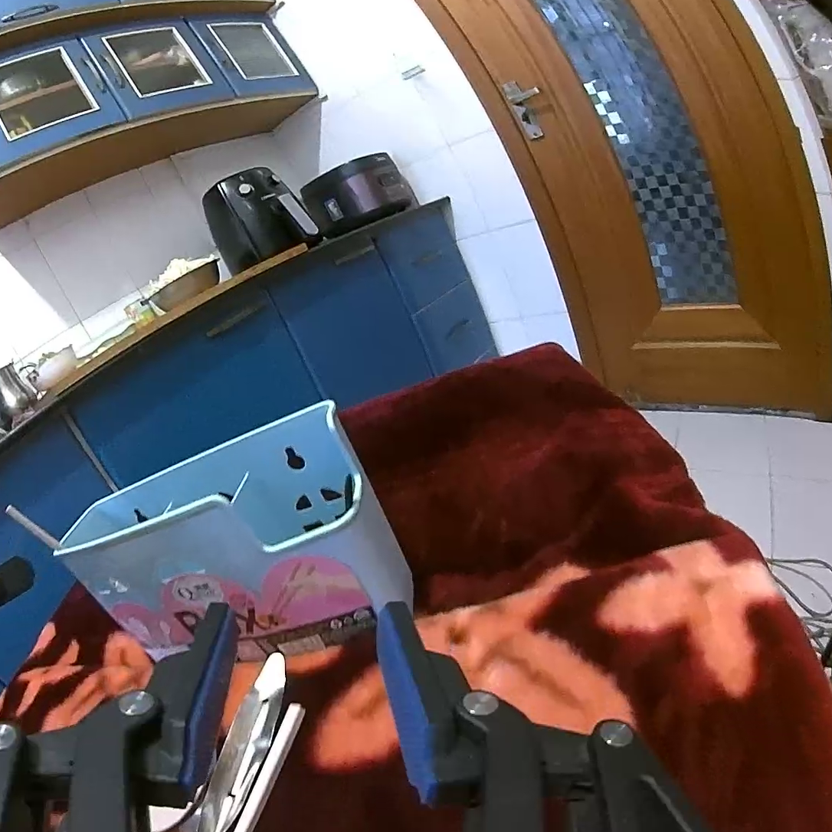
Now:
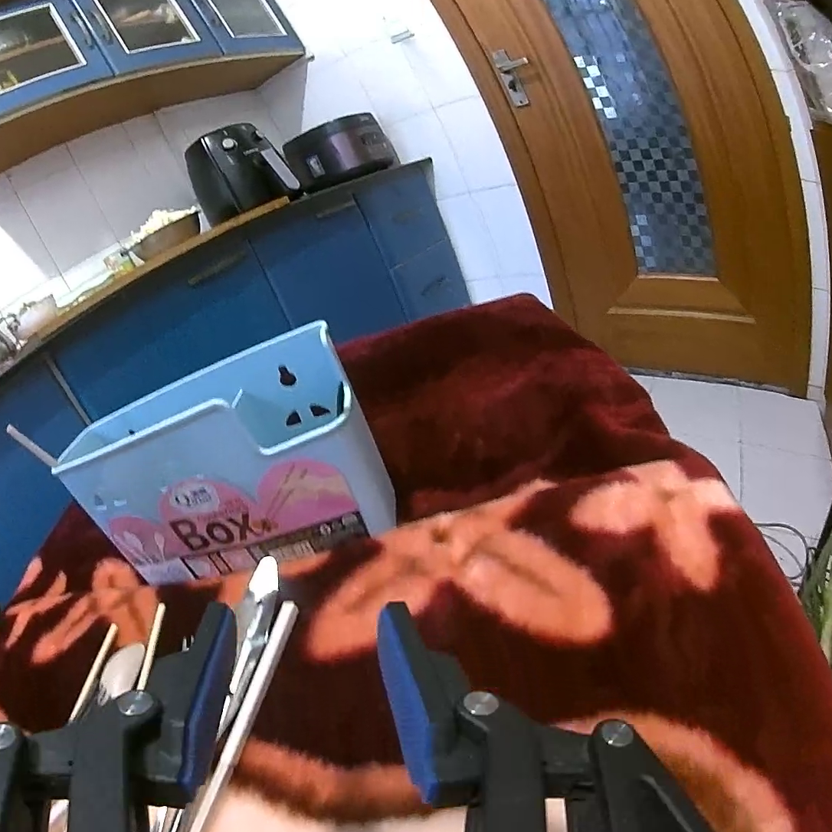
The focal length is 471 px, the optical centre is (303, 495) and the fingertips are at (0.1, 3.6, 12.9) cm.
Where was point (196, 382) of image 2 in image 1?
[203, 462]
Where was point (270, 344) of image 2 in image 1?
[277, 424]
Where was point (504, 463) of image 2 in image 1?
[528, 546]
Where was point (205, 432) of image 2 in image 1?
[206, 528]
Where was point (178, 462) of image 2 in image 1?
[179, 555]
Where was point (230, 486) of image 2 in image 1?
[234, 582]
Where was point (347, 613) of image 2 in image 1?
[355, 718]
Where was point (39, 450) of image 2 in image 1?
[41, 531]
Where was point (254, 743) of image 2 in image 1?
out of view
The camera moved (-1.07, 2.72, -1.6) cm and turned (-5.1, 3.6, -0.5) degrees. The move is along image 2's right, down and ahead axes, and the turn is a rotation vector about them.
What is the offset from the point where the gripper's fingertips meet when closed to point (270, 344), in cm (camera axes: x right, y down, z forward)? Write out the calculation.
Match in image 1: (277, 424)
Lens distortion: too large to triangulate
Depth by eye ≈ 26.2 cm
Right of the camera ≈ -1.9 cm
Down from the camera ≈ -8.8 cm
Offset = (right, down, depth) − fingertips = (-1.9, -8.8, 26.2) − (0.1, 3.6, 12.9) = (-2.0, -12.4, 13.3) cm
Between the fingers? no
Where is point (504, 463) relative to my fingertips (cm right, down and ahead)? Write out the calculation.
Match in image 1: (528, 546)
Lens distortion: too large to triangulate
Depth by eye ≈ 27.5 cm
Right of the camera ≈ 12.5 cm
Down from the camera ≈ -2.0 cm
Offset = (right, down, depth) − fingertips = (12.5, -2.0, 27.5) − (0.1, 3.6, 12.9) = (12.4, -5.6, 14.6) cm
Between the fingers? no
